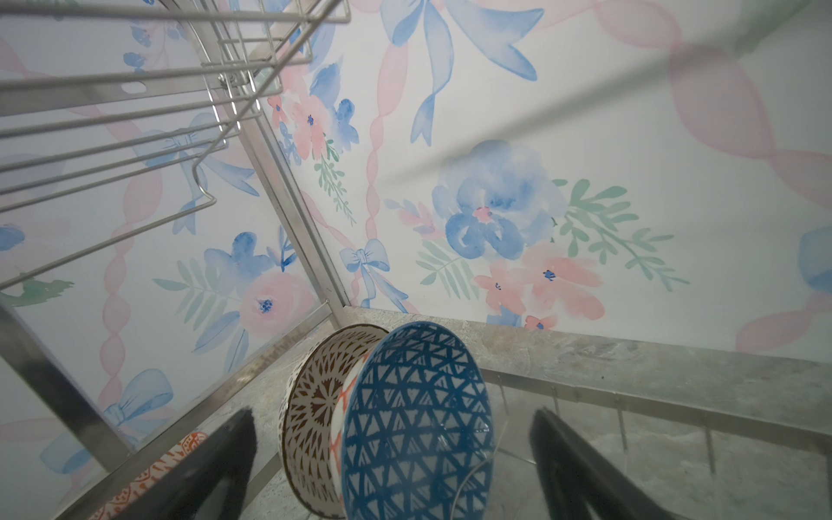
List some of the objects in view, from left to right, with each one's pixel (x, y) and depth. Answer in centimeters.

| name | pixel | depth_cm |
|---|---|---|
| brown patterned bowl | [311, 397] | 19.0 |
| orange patterned bowl | [339, 414] | 14.5 |
| blue patterned bowl | [419, 435] | 20.2 |

